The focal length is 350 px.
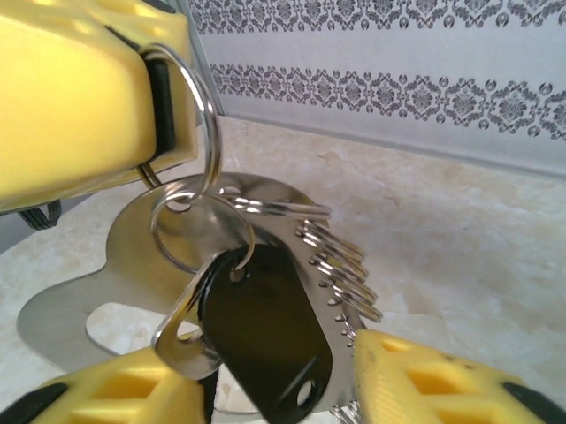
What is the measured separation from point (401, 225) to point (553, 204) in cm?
17.4

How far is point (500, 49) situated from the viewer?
0.418 metres

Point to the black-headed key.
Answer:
(265,327)

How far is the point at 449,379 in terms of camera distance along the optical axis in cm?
6.9

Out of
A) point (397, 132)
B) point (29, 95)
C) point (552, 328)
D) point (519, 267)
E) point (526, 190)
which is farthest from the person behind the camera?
point (397, 132)

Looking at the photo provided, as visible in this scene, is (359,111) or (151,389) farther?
(359,111)

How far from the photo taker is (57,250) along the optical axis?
55.1 cm

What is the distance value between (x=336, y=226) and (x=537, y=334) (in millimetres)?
235

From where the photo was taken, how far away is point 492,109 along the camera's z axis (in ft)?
1.525

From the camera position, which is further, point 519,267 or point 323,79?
point 323,79

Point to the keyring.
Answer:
(210, 107)

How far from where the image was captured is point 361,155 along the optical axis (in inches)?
22.21

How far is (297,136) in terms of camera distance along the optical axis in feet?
2.163

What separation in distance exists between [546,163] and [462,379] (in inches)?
20.33

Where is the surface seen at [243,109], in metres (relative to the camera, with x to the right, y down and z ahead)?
(-0.092, -0.246, 0.807)

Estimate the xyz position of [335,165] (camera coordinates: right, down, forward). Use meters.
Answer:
(0.084, -0.080, 0.558)

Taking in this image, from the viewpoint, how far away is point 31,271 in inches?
20.63

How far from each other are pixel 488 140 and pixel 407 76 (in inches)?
5.85

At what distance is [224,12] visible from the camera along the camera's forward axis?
0.667 meters
